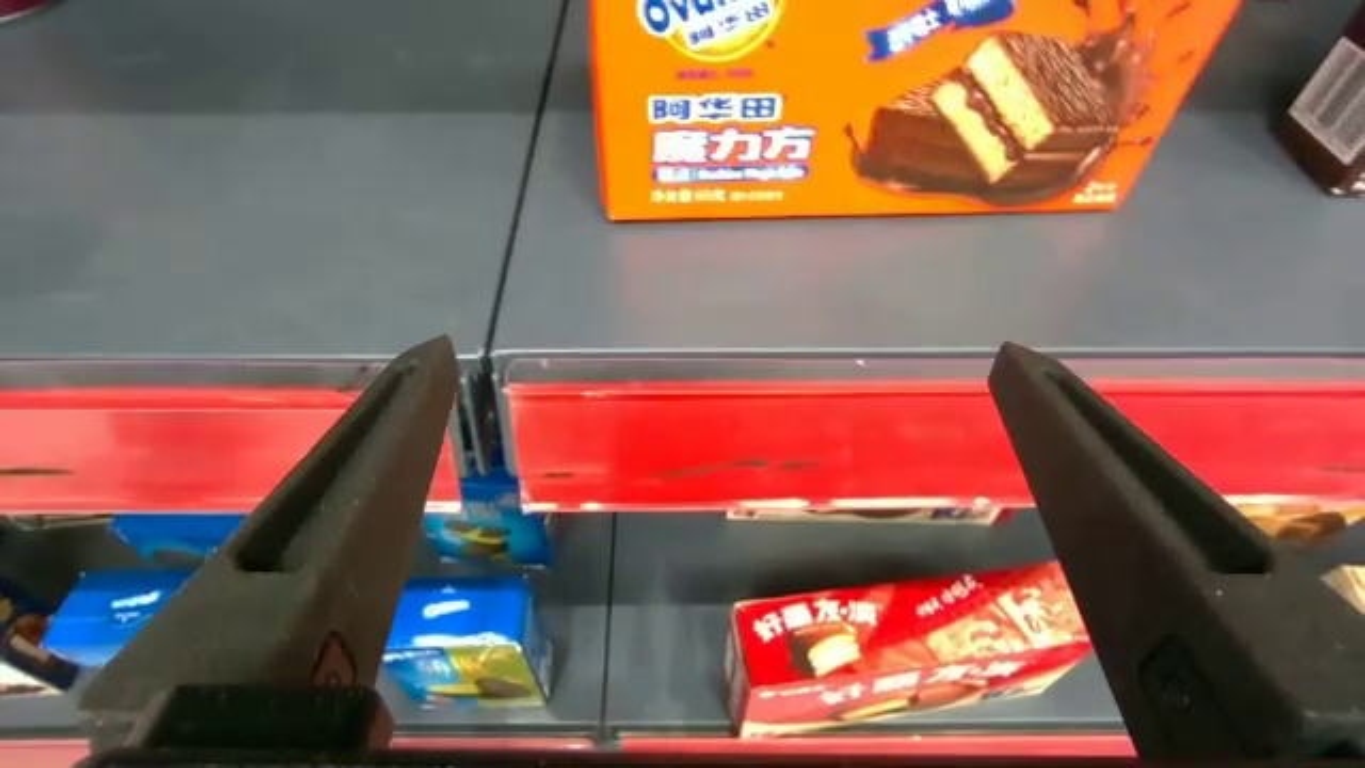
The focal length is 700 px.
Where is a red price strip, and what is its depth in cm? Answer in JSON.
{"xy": [726, 444], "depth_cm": 19.9}
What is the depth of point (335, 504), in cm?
8.4
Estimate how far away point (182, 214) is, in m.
0.24
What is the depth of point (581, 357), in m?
0.20
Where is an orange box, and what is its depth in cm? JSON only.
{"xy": [886, 107], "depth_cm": 20.2}
